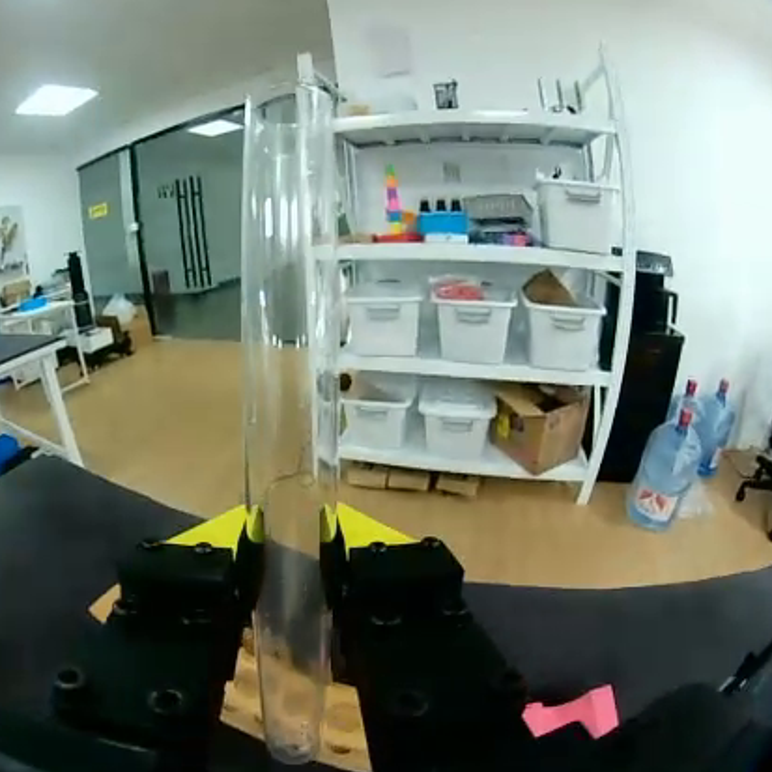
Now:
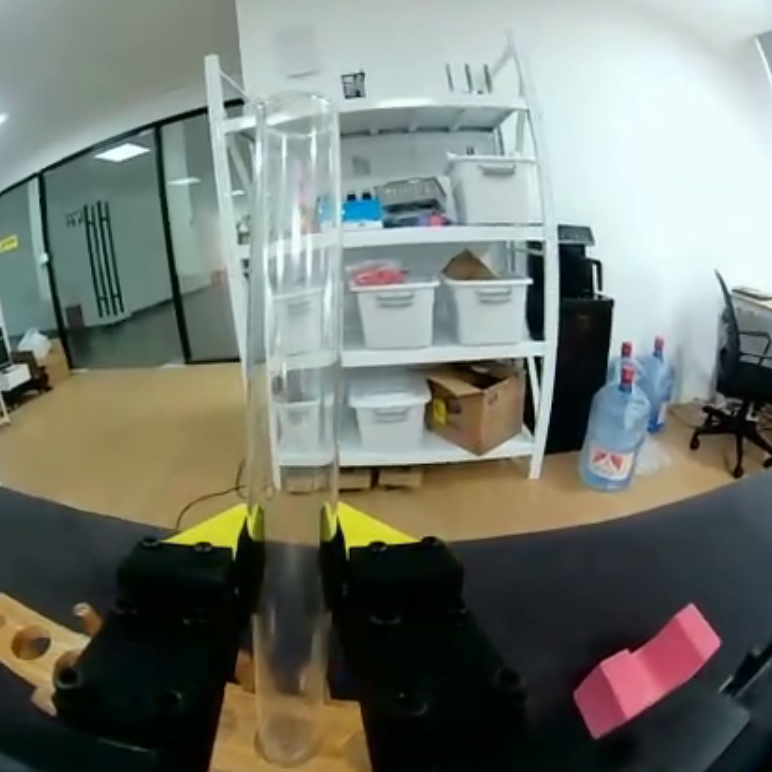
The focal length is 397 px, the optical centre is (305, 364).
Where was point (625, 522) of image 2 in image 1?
[602, 595]
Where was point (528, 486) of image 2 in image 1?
[575, 511]
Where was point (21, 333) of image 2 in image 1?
[107, 296]
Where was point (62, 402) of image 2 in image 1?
[143, 368]
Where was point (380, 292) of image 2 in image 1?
[459, 306]
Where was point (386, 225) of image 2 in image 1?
[471, 239]
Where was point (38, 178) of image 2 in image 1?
[129, 150]
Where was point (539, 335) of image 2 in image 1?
[606, 365]
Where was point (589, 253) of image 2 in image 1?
[667, 284]
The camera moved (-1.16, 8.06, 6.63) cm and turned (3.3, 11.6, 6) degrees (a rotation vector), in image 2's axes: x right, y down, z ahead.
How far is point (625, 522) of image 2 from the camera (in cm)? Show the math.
Same point in image 1: (602, 595)
Lens distortion: too large to triangulate
Depth ≈ 23.2 cm
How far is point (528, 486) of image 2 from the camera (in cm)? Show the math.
Same point in image 1: (575, 511)
Lens distortion: too large to triangulate
Depth ≈ 135.8 cm
